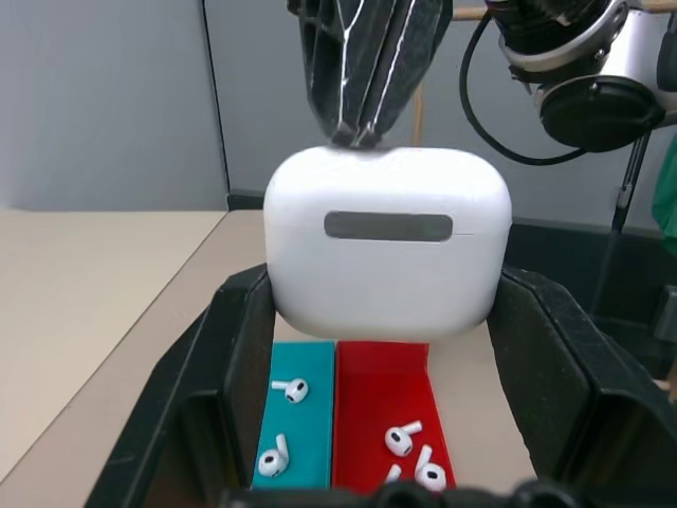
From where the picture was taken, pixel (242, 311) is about 7.6 cm away.
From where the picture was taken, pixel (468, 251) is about 8.1 cm away.
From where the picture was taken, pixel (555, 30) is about 24.7 cm away.
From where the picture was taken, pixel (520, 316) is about 8.0 cm away.
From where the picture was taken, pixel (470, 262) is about 8.2 cm away.
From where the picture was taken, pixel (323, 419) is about 30.6 cm away.
